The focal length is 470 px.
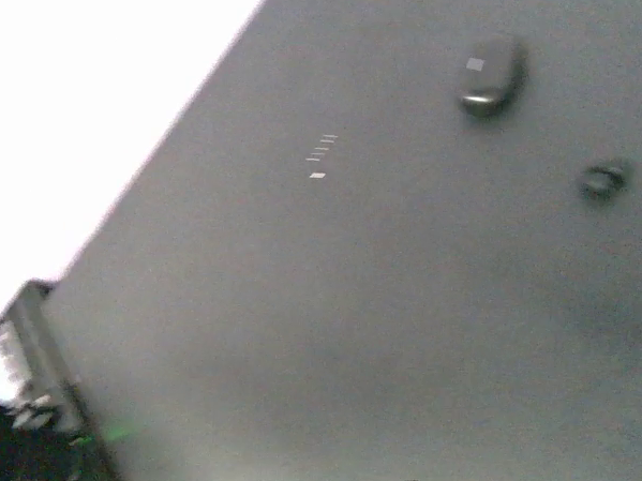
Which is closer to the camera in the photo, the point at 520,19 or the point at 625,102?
the point at 625,102

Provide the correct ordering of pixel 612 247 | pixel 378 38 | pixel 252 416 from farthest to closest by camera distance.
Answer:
pixel 378 38
pixel 252 416
pixel 612 247

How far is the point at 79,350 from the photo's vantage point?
0.493 m

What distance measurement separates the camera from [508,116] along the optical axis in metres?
0.343

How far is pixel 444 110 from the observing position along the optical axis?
0.375 metres

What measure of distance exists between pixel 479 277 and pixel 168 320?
287 mm

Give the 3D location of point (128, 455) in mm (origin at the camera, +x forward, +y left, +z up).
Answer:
(391, 169, -189)

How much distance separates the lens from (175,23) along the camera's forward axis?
58.9 centimetres

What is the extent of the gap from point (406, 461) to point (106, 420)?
29.6 cm

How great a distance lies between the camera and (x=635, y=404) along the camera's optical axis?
0.774ft

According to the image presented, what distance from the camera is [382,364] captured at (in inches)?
12.23

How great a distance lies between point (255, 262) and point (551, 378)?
245mm

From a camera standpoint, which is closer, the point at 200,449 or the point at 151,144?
the point at 200,449

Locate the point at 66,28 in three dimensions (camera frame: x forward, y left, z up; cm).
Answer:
(51.9, 29.4, 24.6)

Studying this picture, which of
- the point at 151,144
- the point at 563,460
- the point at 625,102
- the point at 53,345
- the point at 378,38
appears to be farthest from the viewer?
the point at 151,144

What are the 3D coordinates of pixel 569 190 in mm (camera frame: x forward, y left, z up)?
(297, -154, 31)

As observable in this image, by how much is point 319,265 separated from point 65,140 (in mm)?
405

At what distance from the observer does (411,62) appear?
1.367 ft

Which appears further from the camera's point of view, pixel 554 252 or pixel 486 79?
pixel 486 79

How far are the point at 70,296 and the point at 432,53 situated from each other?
48.7 cm

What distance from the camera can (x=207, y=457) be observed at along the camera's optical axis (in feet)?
1.143

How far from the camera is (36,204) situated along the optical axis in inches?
22.95

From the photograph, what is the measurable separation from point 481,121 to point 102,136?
0.475m
